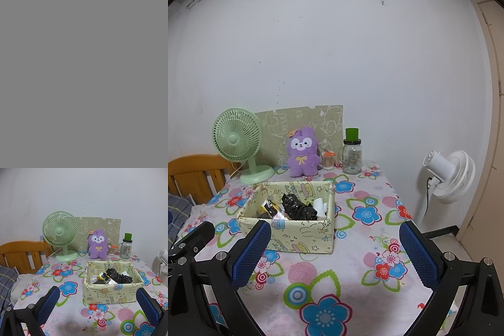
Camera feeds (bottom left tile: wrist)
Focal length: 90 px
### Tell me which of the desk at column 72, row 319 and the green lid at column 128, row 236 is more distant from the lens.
the green lid

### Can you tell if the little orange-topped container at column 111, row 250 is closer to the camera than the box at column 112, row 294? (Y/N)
N

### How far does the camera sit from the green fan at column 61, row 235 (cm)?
50.6 centimetres

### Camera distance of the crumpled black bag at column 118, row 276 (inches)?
12.2 inches

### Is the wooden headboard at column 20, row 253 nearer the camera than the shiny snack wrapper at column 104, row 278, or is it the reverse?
the shiny snack wrapper

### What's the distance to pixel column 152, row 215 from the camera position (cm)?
61.9 centimetres

